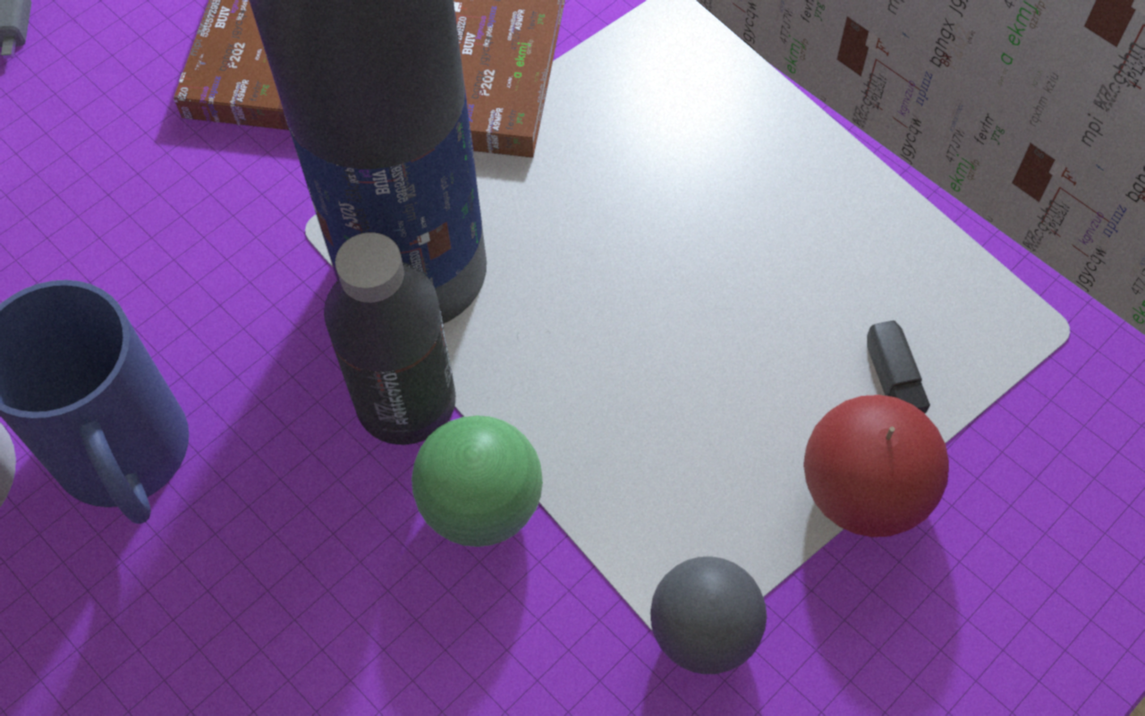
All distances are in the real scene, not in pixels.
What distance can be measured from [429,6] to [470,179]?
0.138 meters

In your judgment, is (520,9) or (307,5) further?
(520,9)

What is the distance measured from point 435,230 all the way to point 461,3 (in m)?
0.234

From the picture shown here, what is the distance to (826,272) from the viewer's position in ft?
2.591

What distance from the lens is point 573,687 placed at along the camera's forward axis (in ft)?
2.224

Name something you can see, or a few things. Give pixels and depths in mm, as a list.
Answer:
- bottle (389, 342): 649 mm
- ball (477, 481): 661 mm

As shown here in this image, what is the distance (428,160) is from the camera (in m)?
0.648

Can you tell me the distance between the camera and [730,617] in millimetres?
637

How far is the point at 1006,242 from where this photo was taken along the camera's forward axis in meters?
0.800

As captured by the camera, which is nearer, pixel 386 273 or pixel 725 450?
pixel 386 273

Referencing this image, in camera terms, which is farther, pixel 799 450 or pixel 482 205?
pixel 482 205

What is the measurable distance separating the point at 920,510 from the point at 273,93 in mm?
457

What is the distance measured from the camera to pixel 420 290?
2.152 ft

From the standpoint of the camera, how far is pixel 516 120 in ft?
2.694

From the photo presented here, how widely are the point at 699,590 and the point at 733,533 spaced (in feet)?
0.258

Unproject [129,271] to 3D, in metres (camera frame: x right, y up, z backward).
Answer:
(-0.260, 0.051, -0.798)

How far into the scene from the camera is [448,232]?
70.7cm

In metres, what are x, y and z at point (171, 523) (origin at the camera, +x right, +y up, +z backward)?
(-0.213, -0.088, -0.723)
